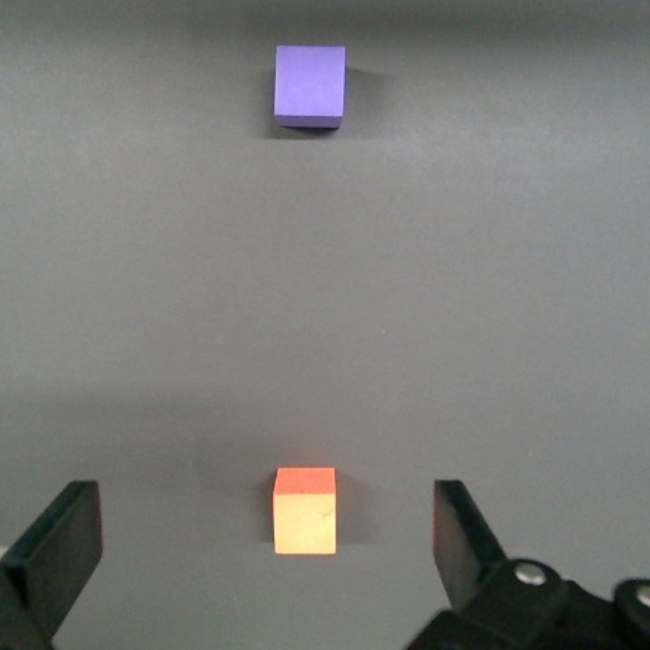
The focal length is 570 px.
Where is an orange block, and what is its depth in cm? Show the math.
Position in the image: (305, 508)
Opposite edges: (304, 467), (304, 555)
Span in the image = 555 - 467 = 88 px
Actual span: about 8.5 cm
Depth = focal length * actual span / span in the image = 570 * 8.5 / 88 = 55.1 cm
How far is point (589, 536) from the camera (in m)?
0.601
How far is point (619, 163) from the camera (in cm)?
55.3
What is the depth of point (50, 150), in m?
0.578
